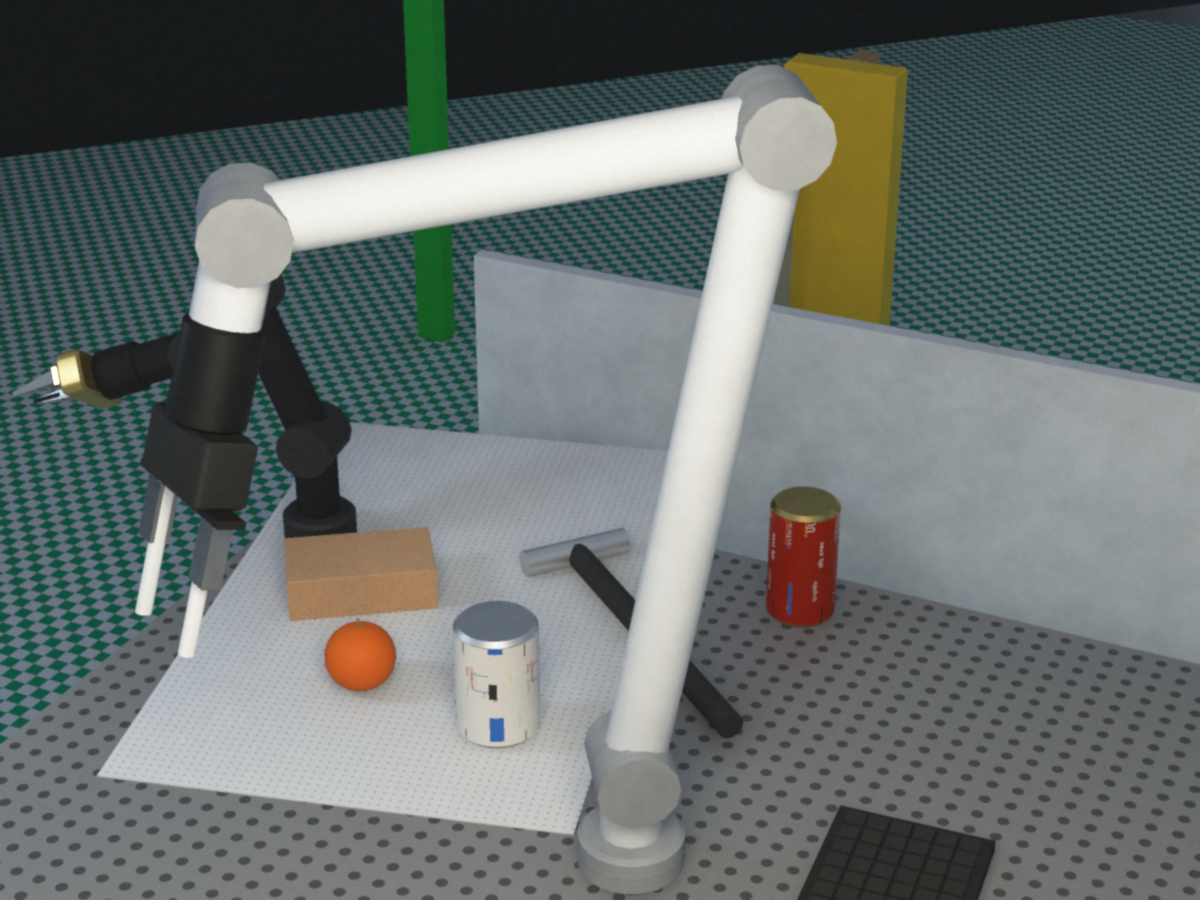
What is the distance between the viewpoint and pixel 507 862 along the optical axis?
1.687 meters

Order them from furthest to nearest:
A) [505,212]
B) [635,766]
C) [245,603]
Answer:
[245,603] → [635,766] → [505,212]

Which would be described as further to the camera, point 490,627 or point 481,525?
point 481,525

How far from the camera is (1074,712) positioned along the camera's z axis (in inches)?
73.74

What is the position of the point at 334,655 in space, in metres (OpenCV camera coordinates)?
(-0.237, 0.184, 1.871)

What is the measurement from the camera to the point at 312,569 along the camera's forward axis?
200.3 cm

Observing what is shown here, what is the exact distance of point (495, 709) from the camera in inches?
70.79

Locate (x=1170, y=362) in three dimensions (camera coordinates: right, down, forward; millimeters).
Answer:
(1092, -167, 4003)

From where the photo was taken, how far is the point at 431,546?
80.41 inches

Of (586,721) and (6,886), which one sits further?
(586,721)

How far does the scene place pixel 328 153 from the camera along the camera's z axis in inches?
198.17

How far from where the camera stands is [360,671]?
6.122 feet

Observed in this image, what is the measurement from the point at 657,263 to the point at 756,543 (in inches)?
79.15

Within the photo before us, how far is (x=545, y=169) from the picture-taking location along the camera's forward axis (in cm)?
140.0

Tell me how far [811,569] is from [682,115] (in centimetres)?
67.2

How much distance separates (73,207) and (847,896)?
3.502 meters

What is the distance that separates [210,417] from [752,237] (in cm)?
39.4

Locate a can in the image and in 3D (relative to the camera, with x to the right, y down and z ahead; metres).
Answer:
(497,674), at (-0.087, 0.191, 1.781)
